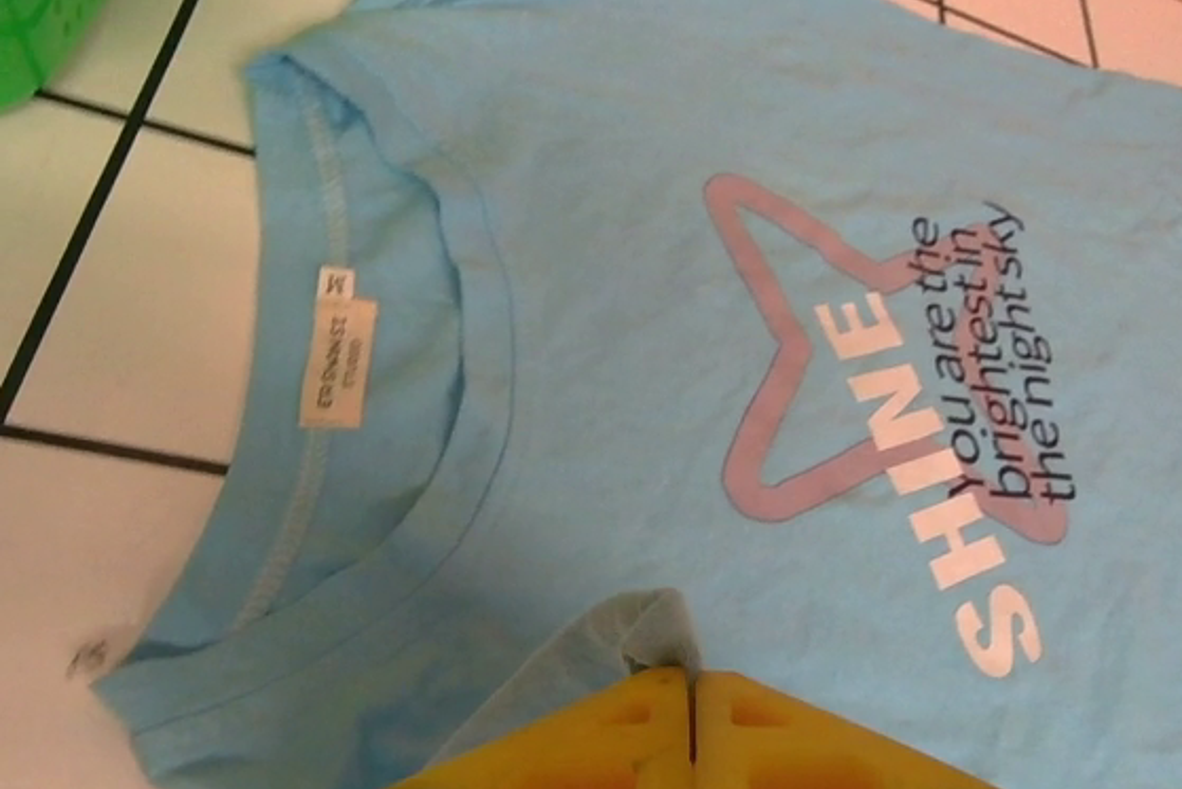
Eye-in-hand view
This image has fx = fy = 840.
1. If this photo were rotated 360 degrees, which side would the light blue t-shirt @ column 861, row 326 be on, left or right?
right
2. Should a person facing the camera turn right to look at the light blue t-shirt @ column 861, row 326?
no
